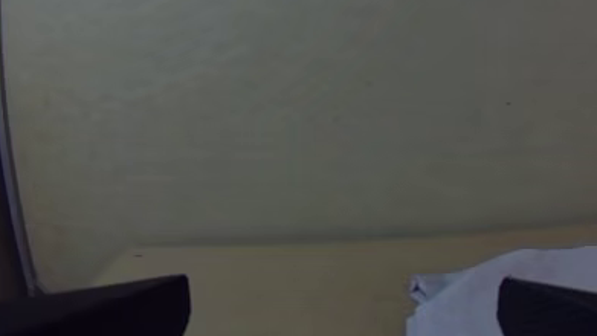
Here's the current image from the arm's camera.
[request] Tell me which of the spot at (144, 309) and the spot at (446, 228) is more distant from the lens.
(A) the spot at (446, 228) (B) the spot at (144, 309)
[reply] A
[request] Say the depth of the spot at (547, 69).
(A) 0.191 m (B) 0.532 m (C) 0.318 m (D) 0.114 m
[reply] B
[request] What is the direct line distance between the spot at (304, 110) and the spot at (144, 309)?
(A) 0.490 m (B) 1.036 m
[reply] A
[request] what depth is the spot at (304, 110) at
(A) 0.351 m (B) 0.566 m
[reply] B
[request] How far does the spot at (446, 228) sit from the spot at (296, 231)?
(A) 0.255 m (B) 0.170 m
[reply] B
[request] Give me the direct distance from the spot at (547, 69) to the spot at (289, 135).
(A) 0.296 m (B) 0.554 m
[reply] A
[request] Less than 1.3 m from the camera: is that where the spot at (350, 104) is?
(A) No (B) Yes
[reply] B
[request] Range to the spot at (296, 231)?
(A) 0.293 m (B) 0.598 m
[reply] B
